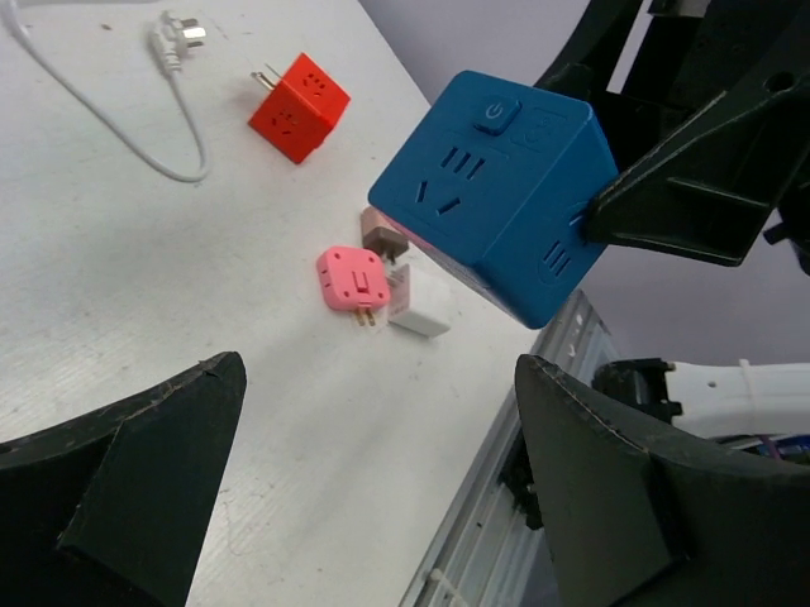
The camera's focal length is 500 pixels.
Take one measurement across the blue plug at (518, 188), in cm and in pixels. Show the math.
Physical size ≈ 7.8 cm
Opposite edges: (423, 117), (602, 250)
Size in pixels = √((602 - 423)² + (250 - 117)²) = 223 px
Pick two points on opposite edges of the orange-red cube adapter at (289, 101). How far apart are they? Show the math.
Physical size ≈ 8.6 cm
Opposite edges: (258, 72), (326, 135)
Size in pixels = √((326 - 258)² + (135 - 72)²) = 93 px
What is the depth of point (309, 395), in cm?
38.2
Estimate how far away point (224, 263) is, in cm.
37.4
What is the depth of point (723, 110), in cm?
16.6
